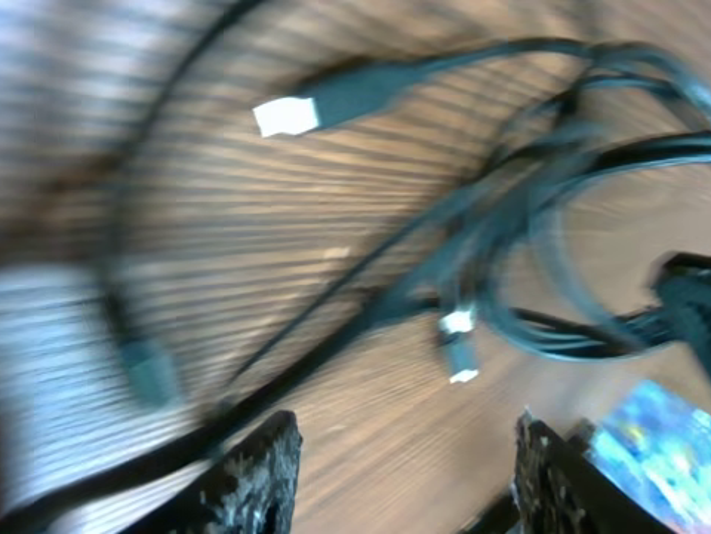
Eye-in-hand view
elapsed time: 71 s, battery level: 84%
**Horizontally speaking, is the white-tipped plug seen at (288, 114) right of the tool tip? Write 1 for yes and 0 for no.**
0

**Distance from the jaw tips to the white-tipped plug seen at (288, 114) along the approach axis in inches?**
1.7 inches or so.

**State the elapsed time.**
71 s

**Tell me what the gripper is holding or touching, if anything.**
The gripper doesn't appear to be holding anything between its fingers.

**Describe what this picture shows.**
A blurry close-up shows tangled dark cables with connectors on a brown wood-like surface, with two dark gripper fingers at the bottom edge and a shiny blue item at the lower right.

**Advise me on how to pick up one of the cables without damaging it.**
Grip it by the connector housing.

